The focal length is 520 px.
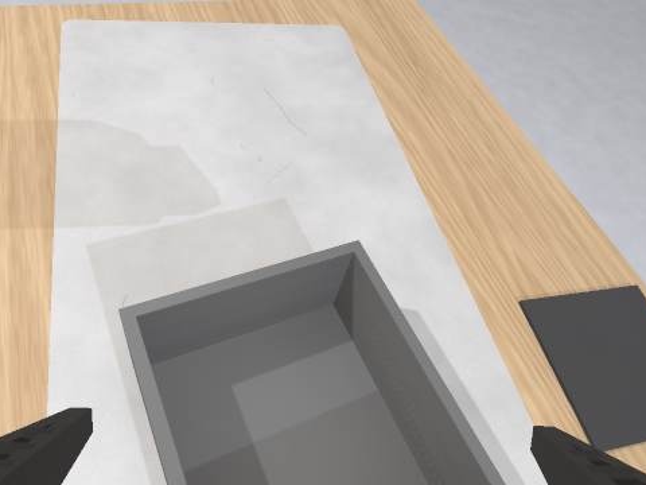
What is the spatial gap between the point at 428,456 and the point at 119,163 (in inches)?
8.73

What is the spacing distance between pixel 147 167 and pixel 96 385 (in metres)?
0.129

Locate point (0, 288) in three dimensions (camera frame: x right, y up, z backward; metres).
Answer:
(-0.148, -0.021, -0.236)

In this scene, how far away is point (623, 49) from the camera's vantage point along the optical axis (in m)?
1.835

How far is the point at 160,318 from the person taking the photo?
0.646ft

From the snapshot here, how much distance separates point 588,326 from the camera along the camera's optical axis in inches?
11.13

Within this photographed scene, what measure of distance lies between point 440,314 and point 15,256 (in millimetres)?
213

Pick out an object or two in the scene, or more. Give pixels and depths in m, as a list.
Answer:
- tile (619, 367): 0.271 m
- tray (298, 381): 0.233 m

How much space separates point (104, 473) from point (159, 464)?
2.0 centimetres

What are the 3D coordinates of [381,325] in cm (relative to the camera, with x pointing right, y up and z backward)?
(2.5, -3.5, -21.9)

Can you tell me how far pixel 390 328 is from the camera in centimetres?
21.2

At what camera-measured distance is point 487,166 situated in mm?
351

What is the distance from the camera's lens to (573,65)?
1.704 meters

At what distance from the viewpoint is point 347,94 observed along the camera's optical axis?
36.9 cm

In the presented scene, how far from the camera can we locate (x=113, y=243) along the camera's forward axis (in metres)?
0.261
